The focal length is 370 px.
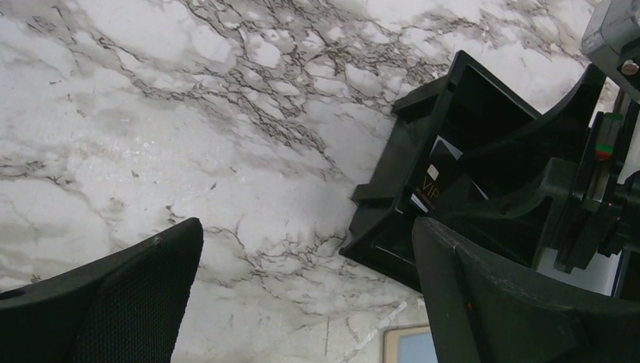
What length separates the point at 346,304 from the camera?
324mm

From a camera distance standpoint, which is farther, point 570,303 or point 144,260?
point 144,260

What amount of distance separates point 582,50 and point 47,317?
200 mm

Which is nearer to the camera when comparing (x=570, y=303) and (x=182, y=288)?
(x=570, y=303)

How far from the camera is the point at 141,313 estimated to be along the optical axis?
0.324 feet

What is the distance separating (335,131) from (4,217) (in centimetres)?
24.3

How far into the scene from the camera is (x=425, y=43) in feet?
1.214

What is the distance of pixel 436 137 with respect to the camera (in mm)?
273

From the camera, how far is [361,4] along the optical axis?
13.61 inches

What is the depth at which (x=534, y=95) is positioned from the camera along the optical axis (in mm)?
423

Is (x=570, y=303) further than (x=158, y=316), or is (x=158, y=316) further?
(x=158, y=316)

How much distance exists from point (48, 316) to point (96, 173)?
0.225 m

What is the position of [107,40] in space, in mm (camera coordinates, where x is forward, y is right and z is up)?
(268, -153, 102)

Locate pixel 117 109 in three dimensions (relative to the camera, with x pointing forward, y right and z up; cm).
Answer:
(26.8, -14.5, 5.2)

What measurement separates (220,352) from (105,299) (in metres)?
0.229

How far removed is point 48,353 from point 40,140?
0.781ft

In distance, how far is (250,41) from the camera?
0.306 meters

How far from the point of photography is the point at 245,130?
300mm

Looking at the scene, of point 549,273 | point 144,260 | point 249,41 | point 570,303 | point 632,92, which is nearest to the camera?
point 570,303

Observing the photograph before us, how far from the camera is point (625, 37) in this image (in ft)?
0.458

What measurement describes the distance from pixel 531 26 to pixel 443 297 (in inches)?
17.14

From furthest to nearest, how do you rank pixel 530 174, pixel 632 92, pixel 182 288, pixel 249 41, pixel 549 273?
1. pixel 249 41
2. pixel 530 174
3. pixel 549 273
4. pixel 632 92
5. pixel 182 288

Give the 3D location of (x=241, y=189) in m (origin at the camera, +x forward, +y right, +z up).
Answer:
(0.297, -0.062, -0.006)
